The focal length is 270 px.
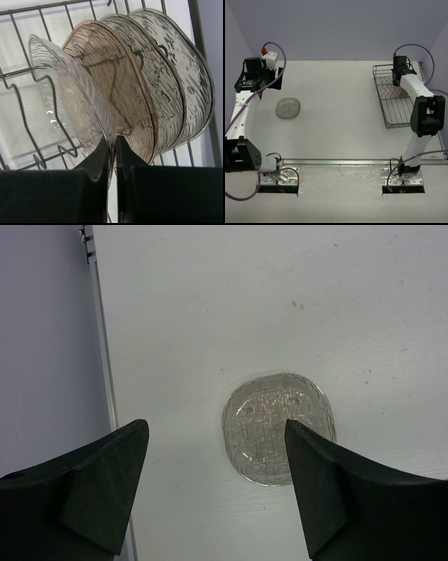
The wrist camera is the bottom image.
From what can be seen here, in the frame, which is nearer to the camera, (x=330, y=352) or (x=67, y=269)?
(x=330, y=352)

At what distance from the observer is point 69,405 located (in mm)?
389

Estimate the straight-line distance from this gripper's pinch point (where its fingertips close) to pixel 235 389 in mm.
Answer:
242

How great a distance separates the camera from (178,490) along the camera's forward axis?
1.308 ft

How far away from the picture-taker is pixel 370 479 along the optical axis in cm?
6.5

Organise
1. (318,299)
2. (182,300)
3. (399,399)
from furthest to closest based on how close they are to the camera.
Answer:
(182,300)
(318,299)
(399,399)

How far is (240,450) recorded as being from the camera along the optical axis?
383 millimetres

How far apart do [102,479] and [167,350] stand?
1.099ft

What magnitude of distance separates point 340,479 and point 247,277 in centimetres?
37.3

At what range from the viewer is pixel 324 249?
1.236 ft

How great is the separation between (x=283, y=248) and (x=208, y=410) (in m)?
0.256

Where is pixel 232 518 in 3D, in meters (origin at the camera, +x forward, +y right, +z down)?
(0.382, 0.010, 0.171)

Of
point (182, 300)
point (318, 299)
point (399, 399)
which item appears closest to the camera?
point (399, 399)

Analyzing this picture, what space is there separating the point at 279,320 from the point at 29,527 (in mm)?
370

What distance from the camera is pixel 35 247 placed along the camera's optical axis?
1.240 ft

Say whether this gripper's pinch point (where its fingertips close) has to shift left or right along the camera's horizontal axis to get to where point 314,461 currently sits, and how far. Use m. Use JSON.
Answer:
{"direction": "right", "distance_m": 0.039}

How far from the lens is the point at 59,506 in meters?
0.072

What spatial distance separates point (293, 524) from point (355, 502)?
33.4 cm

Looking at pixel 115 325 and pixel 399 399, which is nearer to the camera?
pixel 399 399

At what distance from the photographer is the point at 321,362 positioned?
1.213 feet

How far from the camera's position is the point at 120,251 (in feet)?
1.441

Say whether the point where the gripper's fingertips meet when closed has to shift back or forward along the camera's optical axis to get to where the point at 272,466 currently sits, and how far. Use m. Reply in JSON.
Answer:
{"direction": "forward", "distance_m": 0.224}

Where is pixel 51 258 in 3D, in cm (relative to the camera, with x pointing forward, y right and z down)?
(40.1, -25.9, -20.5)

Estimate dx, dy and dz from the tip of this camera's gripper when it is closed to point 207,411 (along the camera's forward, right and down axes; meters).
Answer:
(0.247, -0.022, 0.005)

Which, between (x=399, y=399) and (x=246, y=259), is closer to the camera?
(x=399, y=399)

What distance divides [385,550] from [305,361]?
1.083 ft

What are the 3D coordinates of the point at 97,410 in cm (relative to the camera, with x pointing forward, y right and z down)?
(43.7, -20.6, 2.1)
